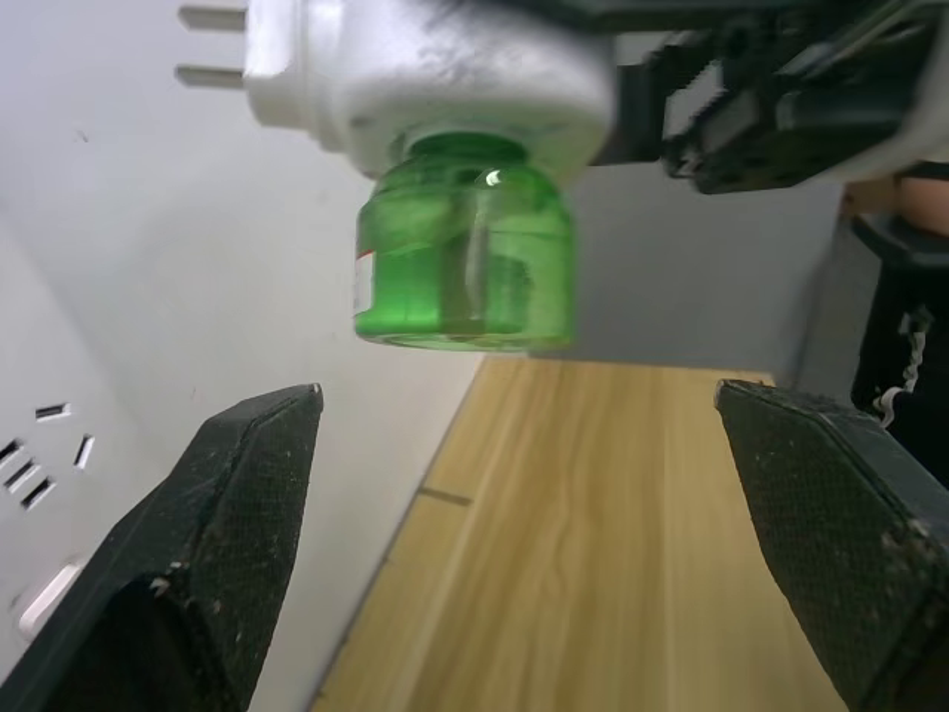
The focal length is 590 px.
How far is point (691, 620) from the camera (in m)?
0.346
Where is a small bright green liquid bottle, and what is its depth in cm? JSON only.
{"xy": [466, 230], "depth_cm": 9.6}
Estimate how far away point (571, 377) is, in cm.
60.3
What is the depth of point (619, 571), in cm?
38.4
